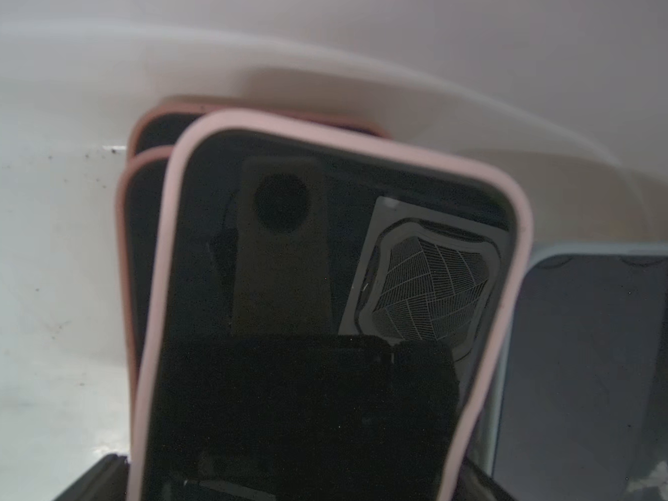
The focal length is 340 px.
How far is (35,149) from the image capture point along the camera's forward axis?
0.089 m

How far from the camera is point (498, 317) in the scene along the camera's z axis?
0.268 feet

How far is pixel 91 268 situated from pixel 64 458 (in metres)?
0.067

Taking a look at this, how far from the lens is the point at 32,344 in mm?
98

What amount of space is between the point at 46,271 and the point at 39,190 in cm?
2.4

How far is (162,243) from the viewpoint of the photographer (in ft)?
0.221

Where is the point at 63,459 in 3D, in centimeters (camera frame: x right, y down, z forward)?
(-9.8, 7.1, 10.6)

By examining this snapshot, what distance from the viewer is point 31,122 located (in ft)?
0.283

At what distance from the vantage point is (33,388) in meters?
0.100

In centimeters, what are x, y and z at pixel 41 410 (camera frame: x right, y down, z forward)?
(-10.2, 5.2, 10.1)

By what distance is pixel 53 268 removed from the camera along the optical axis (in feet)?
0.315

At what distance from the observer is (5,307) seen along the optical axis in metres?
0.094

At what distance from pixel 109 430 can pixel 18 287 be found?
0.182ft

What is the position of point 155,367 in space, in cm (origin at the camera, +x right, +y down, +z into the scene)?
(-4.0, 2.4, 6.9)

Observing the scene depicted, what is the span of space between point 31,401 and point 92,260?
0.052 meters

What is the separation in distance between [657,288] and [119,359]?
7.76 inches

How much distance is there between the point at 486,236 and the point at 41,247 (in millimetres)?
127

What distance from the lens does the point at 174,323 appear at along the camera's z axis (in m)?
0.070
